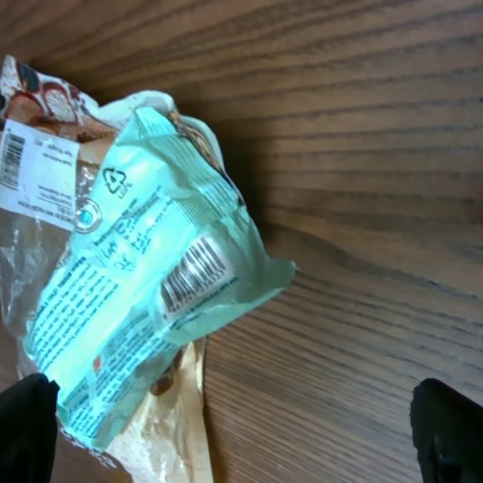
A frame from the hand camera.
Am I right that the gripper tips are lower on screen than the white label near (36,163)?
Yes.
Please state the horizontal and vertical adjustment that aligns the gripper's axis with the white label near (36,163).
Just 3 inches to the left and 1 inch up.
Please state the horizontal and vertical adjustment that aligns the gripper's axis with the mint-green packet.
Just 1 inch to the left and 0 inches up.
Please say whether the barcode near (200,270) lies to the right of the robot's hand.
no
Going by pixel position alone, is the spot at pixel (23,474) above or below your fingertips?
The spot at pixel (23,474) appears below the fingertips in the camera image.
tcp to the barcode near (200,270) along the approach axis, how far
Still 2 inches.
